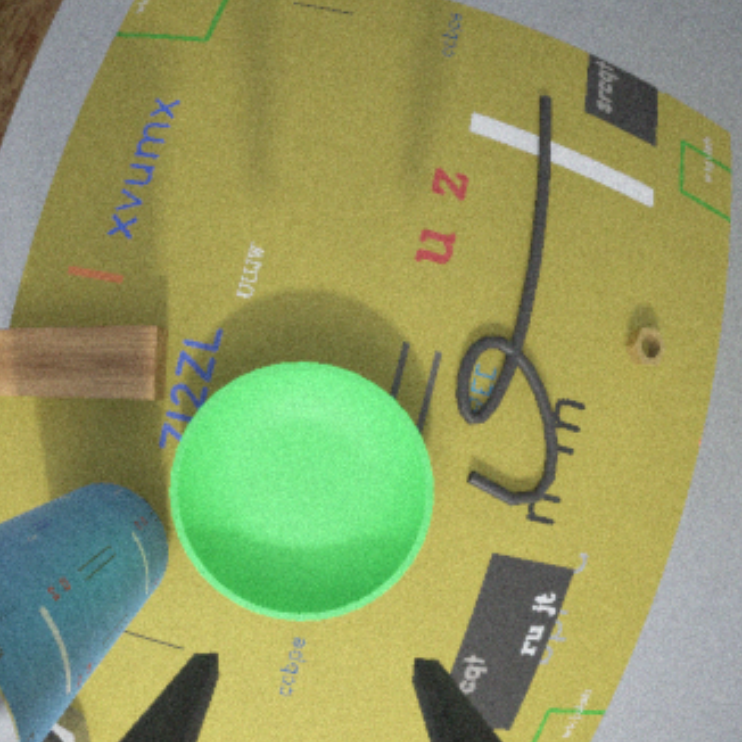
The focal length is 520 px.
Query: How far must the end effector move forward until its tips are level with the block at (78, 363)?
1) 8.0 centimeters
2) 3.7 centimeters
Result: 1
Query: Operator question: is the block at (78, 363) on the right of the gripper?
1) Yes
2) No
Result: 2
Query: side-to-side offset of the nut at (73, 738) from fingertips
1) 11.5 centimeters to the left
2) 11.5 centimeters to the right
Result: 1
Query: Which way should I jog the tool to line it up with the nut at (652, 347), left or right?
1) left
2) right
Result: 2
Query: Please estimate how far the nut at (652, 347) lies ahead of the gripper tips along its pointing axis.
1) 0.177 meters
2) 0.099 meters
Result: 2
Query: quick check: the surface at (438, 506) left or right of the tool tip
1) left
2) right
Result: 2
